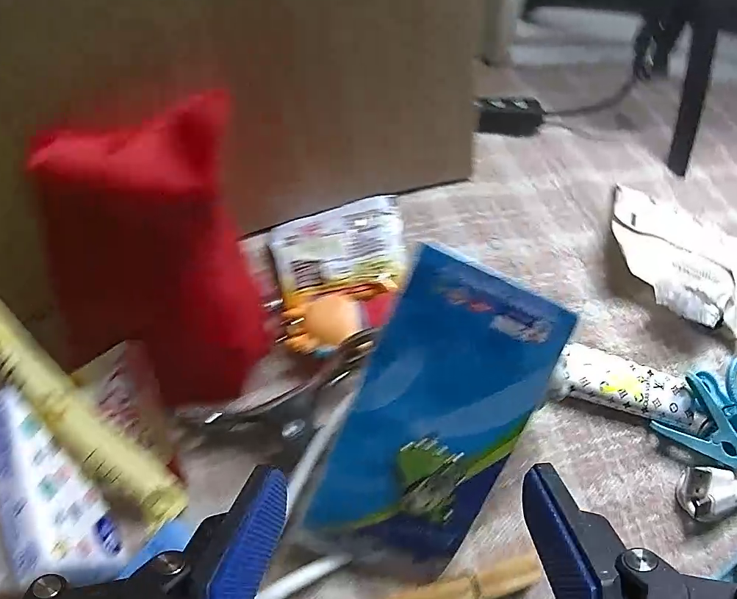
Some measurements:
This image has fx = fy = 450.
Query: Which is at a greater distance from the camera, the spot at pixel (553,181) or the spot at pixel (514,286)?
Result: the spot at pixel (553,181)
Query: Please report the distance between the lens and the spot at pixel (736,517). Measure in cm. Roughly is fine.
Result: about 12 cm
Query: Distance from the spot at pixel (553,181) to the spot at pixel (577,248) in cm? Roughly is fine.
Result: about 4 cm
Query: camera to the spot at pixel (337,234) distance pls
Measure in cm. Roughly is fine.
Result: about 20 cm
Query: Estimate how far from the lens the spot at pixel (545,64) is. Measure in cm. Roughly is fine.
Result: about 27 cm
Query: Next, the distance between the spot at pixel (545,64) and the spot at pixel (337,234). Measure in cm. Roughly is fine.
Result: about 21 cm
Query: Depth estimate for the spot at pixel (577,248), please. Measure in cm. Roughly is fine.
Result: about 19 cm
